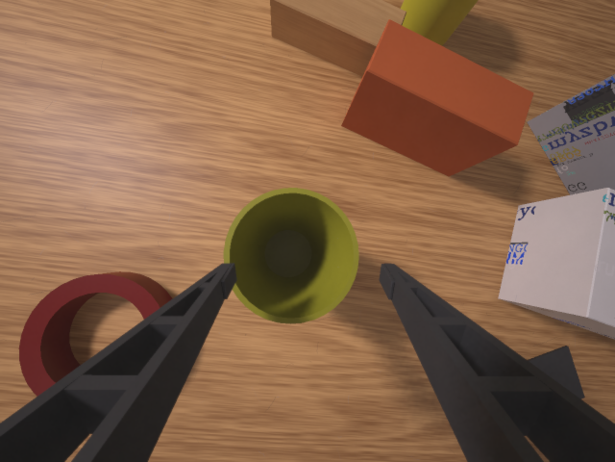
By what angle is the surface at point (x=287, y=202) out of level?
Roughly 84 deg

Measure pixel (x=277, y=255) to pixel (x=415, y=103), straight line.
Roughly 172 mm

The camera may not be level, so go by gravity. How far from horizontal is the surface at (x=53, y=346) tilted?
Roughly 90 deg

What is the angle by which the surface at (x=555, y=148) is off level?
Roughly 90 deg

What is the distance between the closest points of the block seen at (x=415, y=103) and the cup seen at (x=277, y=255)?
Roughly 110 mm

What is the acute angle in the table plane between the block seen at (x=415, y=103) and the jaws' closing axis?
Roughly 23 deg

